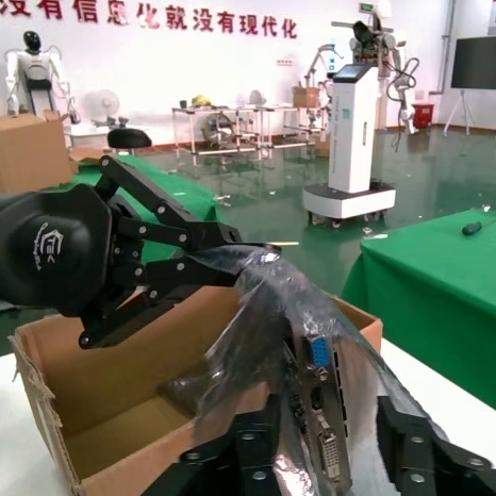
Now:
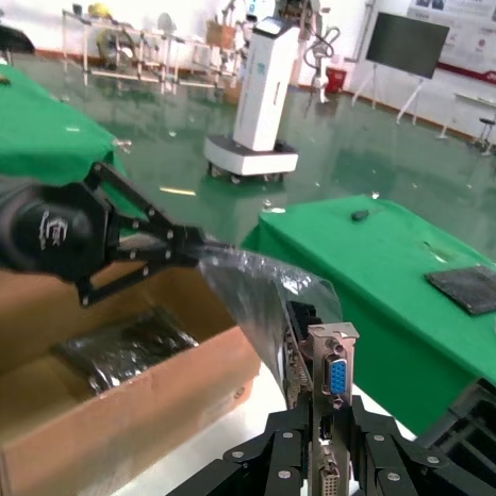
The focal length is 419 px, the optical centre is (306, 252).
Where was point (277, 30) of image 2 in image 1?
[356, 73]
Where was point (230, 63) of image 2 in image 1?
[318, 120]
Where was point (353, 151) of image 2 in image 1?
[454, 179]
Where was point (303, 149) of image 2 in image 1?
[400, 184]
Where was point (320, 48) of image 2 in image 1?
[402, 81]
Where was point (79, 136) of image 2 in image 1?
[184, 198]
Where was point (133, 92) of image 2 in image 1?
[235, 163]
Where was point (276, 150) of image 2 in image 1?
[372, 189]
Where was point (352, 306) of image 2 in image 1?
[477, 324]
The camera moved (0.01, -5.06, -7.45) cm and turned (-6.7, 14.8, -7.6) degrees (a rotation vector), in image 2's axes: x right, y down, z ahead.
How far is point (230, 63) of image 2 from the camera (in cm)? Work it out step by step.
In image 1: (318, 120)
Lens distortion: small
Without the rotation = (318, 120) rotated by (6.7, -14.8, 7.6) degrees = (229, 56)
Parallax in y = 56 - 63 = -7 px, too small to triangulate
Depth ≈ 586.7 cm
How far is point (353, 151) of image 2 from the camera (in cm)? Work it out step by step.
In image 1: (454, 179)
Lens distortion: small
Without the rotation = (454, 179) rotated by (6.7, -14.8, 7.6) degrees = (353, 146)
Parallax in y = 146 - 151 = -5 px, too small to triangulate
Depth ≈ 499.1 cm
